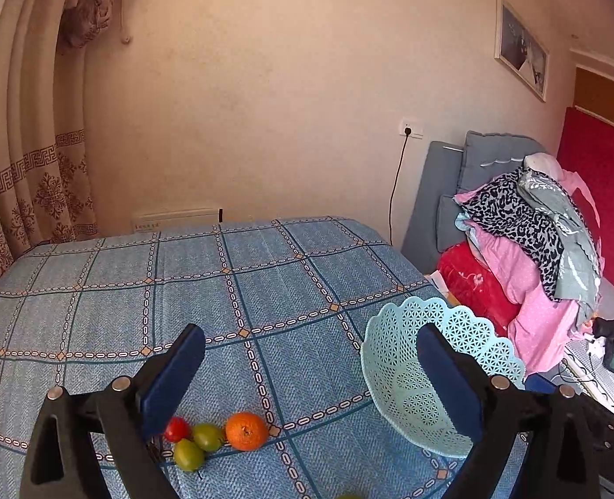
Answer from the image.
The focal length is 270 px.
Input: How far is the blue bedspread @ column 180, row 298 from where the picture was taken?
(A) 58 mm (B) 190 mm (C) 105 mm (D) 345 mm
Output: D
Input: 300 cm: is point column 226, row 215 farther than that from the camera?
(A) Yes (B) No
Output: B
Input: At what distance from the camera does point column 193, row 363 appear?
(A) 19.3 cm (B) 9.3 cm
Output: B
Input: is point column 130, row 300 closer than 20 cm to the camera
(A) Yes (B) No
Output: B
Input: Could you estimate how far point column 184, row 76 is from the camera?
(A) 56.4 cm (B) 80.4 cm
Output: B
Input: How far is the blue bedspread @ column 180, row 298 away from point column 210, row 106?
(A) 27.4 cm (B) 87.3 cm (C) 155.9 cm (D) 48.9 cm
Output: B
